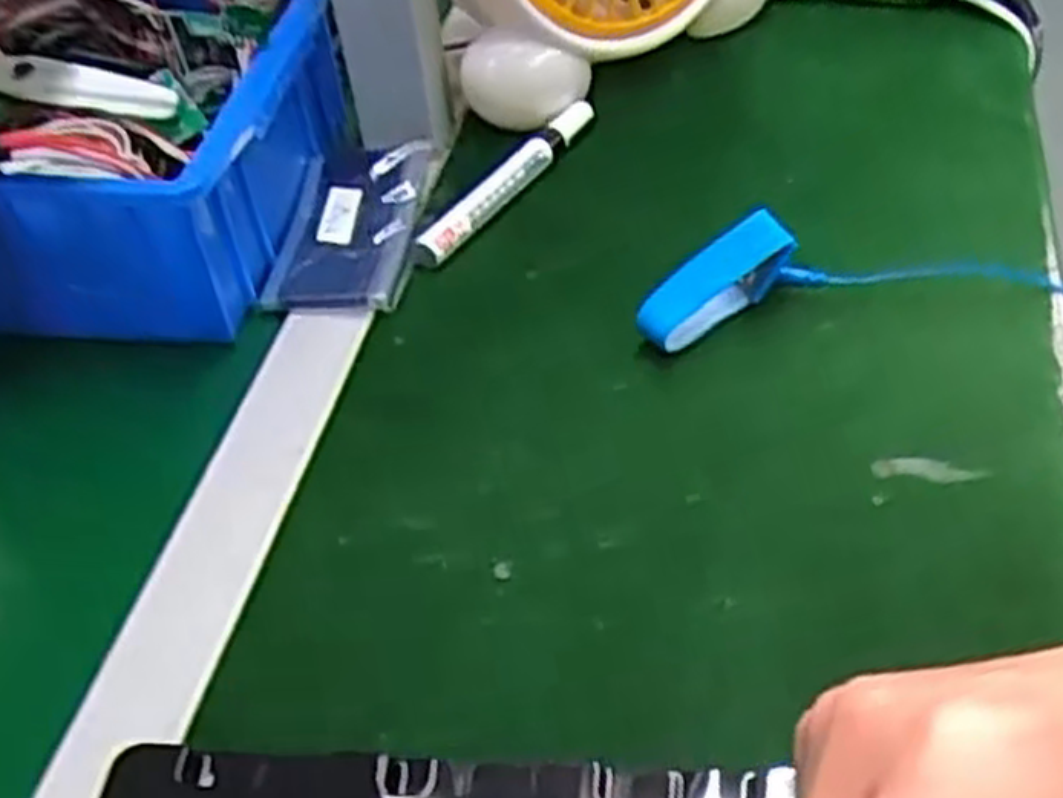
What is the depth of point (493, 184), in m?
0.57
